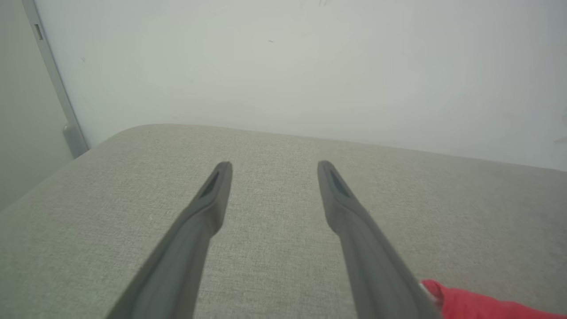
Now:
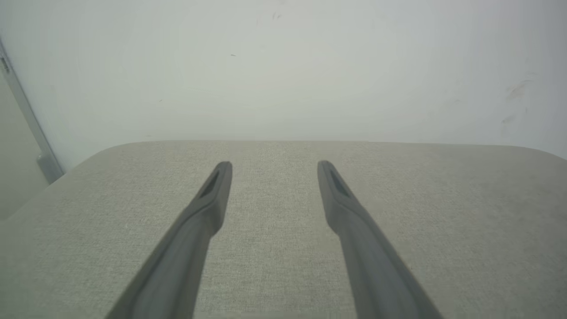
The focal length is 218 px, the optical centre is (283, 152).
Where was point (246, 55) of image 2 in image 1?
[283, 42]
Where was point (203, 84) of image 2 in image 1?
[235, 69]
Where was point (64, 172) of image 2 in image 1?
[88, 146]
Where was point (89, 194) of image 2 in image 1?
[113, 176]
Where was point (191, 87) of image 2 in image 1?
[222, 71]
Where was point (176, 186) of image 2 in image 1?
[203, 177]
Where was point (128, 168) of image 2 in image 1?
[154, 151]
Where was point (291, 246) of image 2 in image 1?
[330, 264]
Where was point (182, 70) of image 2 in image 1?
[215, 53]
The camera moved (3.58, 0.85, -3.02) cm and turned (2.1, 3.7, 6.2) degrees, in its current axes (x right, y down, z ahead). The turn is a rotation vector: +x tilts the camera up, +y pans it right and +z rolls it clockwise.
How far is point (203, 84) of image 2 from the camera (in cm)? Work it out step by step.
In image 1: (235, 69)
Lens distortion: small
Corrected for the turn = (235, 69) rotated by (-2.1, -3.7, -6.2) degrees = (212, 83)
Shift in x = 212 − 203 = 9 px, too small to triangulate
Depth by eye ≈ 58.5 cm
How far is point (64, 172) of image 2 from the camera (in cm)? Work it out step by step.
In image 1: (88, 146)
Lens distortion: too large to triangulate
Depth by eye ≈ 70.5 cm
